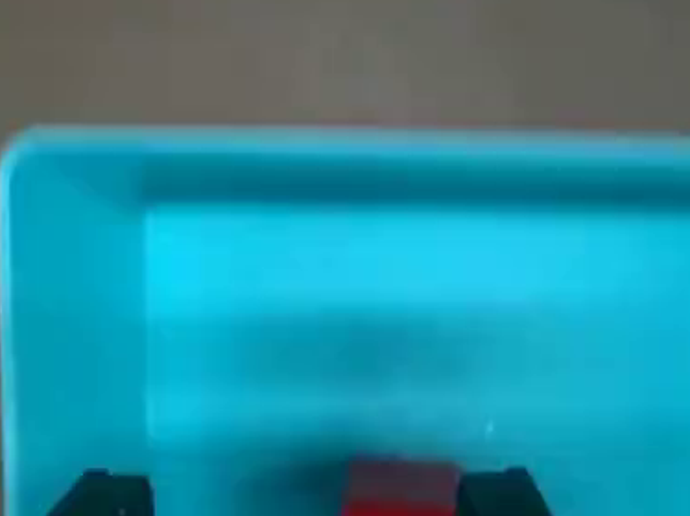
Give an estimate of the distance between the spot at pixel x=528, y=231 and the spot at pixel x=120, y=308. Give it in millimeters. I get 170 millimeters.
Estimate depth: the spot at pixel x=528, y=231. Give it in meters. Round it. Roughly 0.30 meters.
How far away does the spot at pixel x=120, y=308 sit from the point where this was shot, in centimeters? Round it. Around 29 centimeters.
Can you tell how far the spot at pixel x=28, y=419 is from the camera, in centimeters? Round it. 23 centimeters, roughly.
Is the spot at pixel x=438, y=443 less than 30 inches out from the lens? yes
